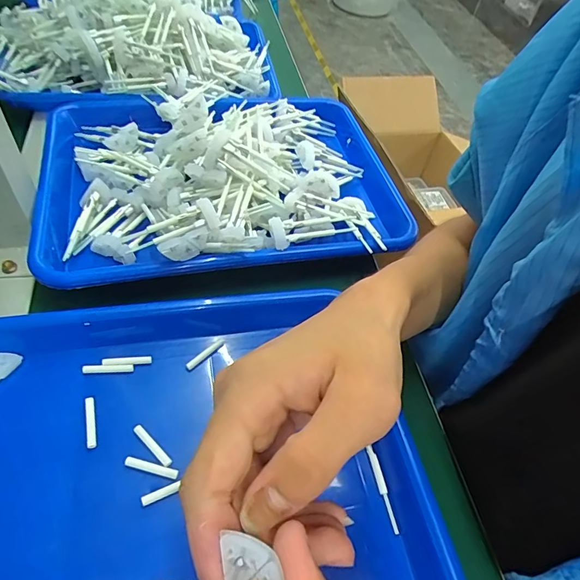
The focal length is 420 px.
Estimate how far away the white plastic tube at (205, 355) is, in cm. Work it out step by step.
Opposite edges: (186, 369), (224, 340)
Actual size ~ 3.6 cm
Apparent size = sqrt((224 - 186)**2 + (369 - 340)**2) = 48 px
Distance from the camera = focal length * actual size / apparent size = 420 * 3.6 / 48 = 31.5 cm
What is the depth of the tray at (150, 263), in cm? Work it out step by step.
Opposite edges: (28, 260), (412, 214)
Actual size ~ 38.6 cm
Apparent size = sqrt((412 - 28)**2 + (260 - 214)**2) = 387 px
Distance from the camera = focal length * actual size / apparent size = 420 * 38.6 / 387 = 41.9 cm
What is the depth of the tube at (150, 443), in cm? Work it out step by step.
Opposite edges: (135, 426), (169, 466)
Actual size ~ 3.4 cm
Apparent size = sqrt((169 - 135)**2 + (466 - 426)**2) = 52 px
Distance from the camera = focal length * actual size / apparent size = 420 * 3.4 / 52 = 27.5 cm
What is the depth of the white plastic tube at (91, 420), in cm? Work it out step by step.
Opposite edges: (89, 397), (91, 449)
Actual size ~ 3.5 cm
Apparent size = sqrt((91 - 89)**2 + (449 - 397)**2) = 52 px
Distance from the camera = focal length * actual size / apparent size = 420 * 3.5 / 52 = 28.3 cm
